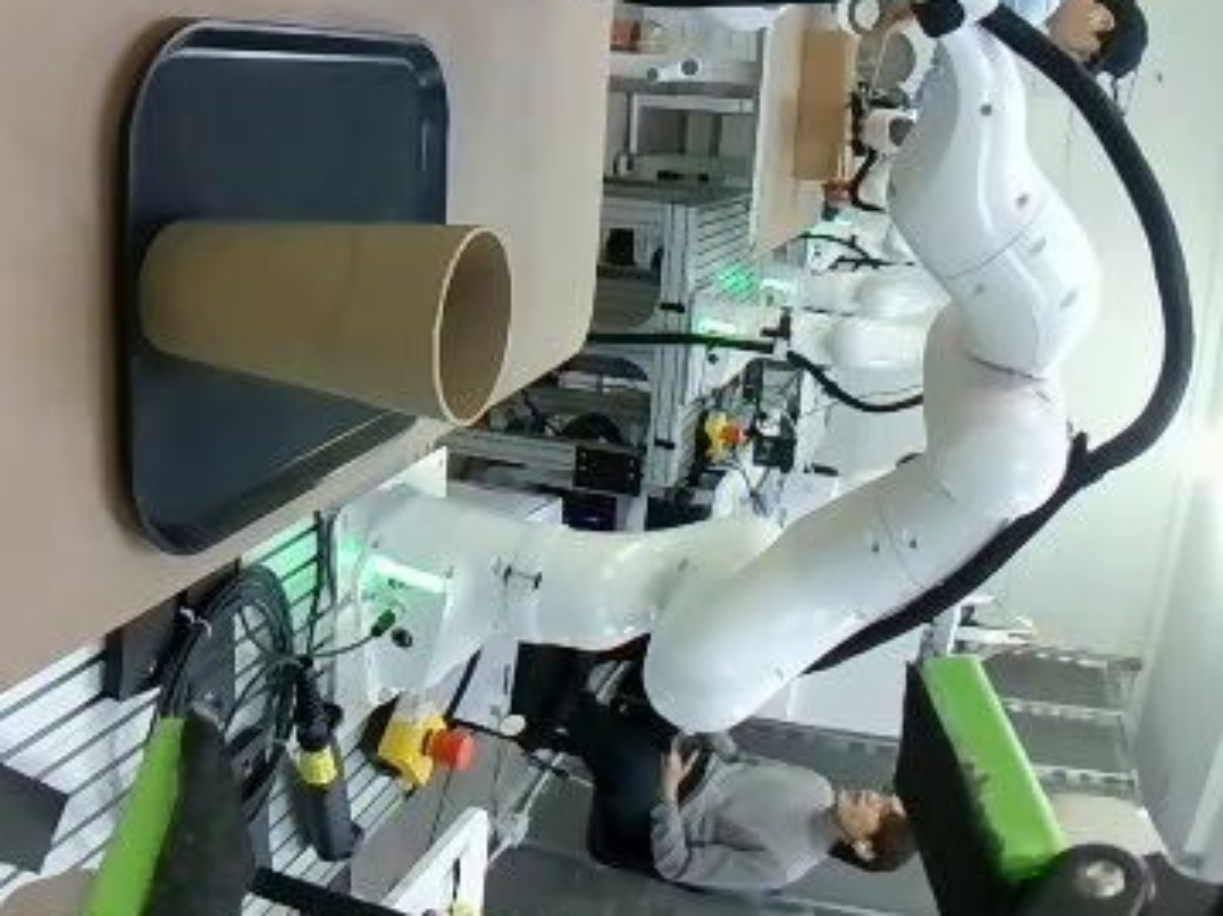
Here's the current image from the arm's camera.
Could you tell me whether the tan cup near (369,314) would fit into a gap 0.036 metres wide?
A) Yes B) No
B) No
